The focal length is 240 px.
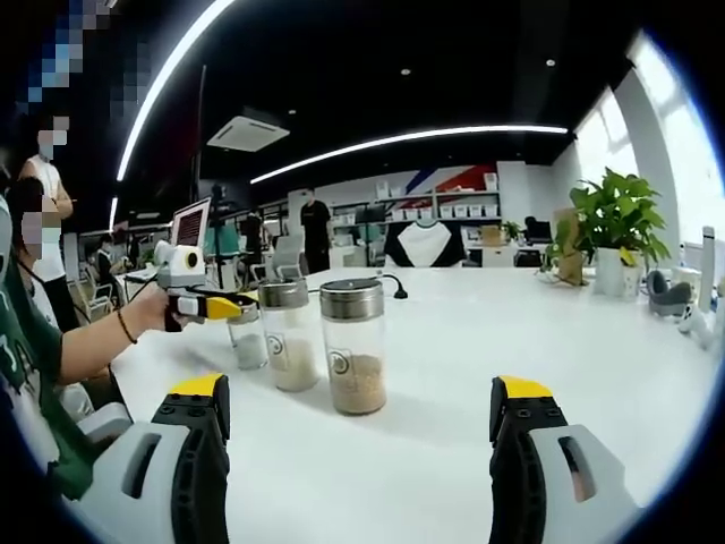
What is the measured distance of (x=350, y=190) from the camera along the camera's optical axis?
5650mm

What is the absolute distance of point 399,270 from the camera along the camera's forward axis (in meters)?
1.145

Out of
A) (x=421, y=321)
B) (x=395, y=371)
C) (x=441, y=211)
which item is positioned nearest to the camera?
(x=395, y=371)

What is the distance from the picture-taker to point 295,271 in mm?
2586

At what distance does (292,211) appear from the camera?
5.799 meters

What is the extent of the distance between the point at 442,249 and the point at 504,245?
185.1 cm

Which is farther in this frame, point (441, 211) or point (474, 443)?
point (441, 211)

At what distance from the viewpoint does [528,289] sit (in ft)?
1.893

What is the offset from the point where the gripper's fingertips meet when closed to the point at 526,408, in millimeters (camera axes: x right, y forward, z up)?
(54, -63, 1)

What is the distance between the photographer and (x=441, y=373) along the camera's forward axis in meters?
0.256

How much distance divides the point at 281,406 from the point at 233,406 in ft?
0.179

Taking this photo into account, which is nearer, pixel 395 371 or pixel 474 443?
pixel 474 443

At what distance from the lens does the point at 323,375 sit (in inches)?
10.80

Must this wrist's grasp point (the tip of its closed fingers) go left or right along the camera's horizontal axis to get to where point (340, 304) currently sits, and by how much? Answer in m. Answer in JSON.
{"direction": "left", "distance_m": 0.026}

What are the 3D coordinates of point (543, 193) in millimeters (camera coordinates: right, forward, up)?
(3988, 3838, 1702)

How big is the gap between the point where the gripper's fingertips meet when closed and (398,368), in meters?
0.171

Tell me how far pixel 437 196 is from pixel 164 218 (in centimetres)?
613.8

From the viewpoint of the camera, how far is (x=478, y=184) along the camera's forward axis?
4.489 m

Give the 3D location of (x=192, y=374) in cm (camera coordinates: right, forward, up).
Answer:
(-23.3, 24.9, -14.3)

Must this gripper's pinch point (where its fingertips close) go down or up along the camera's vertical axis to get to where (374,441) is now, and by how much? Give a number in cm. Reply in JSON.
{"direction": "down", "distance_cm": 8.5}

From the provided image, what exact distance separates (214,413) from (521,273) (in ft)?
3.452

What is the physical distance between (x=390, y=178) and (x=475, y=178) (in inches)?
77.68

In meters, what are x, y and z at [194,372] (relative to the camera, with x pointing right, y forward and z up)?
(-0.235, 0.257, -0.143)

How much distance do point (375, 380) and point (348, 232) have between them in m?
5.603

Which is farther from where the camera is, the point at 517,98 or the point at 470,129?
the point at 470,129

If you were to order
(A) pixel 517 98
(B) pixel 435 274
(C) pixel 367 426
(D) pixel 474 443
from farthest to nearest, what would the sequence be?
1. (A) pixel 517 98
2. (B) pixel 435 274
3. (C) pixel 367 426
4. (D) pixel 474 443

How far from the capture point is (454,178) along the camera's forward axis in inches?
184.92
